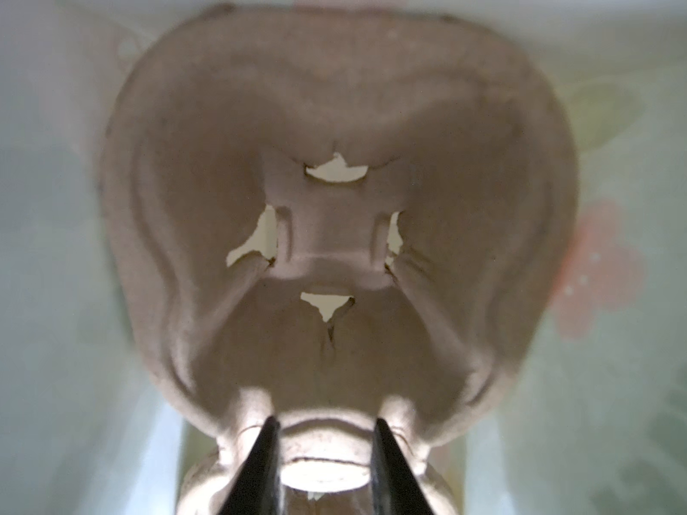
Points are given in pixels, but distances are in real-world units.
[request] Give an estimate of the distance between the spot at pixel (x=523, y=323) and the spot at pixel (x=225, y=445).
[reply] Estimated: 8.8 centimetres.
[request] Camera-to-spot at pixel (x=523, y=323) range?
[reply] 7.7 centimetres or so.
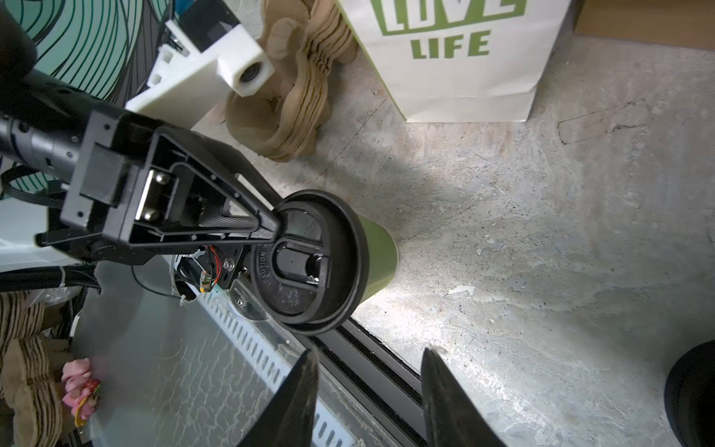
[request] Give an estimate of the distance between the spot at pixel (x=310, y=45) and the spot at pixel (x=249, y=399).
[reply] Estimated: 38.4 centimetres.
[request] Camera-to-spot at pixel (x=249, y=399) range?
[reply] 31.3 centimetres or so.
